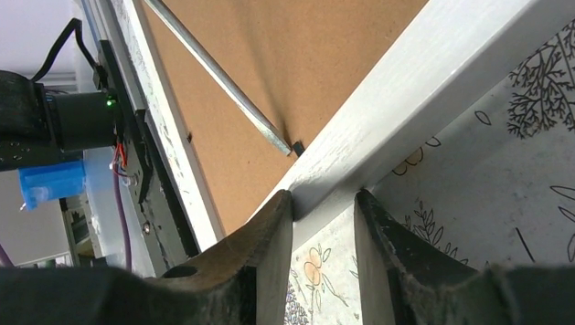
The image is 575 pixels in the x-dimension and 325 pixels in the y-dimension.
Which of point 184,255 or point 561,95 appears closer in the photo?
point 561,95

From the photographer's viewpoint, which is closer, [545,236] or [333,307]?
[545,236]

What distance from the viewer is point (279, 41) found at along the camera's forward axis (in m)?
0.15

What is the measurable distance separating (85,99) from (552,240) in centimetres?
44.9

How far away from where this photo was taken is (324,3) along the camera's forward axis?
12.6 centimetres

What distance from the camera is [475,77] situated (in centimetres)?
9.2

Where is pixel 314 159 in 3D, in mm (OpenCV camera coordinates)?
(9, -1, 134)

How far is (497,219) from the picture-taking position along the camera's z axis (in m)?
0.11

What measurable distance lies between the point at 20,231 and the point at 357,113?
2.41 metres

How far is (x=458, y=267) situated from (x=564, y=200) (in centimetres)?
4.1

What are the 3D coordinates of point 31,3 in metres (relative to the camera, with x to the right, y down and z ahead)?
(-0.396, -0.249, 0.644)

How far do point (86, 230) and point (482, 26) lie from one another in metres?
2.58

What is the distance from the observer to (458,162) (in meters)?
0.12

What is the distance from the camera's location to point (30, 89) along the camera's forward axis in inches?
16.13

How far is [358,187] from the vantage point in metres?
0.14

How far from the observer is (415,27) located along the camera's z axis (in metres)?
0.09

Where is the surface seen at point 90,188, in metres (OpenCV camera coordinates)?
(-0.407, 0.053, 0.863)

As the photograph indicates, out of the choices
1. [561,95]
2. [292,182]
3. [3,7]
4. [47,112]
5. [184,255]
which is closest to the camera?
[561,95]

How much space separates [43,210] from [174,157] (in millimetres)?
2209

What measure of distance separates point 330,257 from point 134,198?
0.35 m

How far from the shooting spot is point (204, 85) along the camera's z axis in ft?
0.72

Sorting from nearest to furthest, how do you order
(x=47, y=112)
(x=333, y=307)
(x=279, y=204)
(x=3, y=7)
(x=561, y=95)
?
(x=561, y=95) → (x=279, y=204) → (x=333, y=307) → (x=47, y=112) → (x=3, y=7)

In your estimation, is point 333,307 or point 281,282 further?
point 333,307
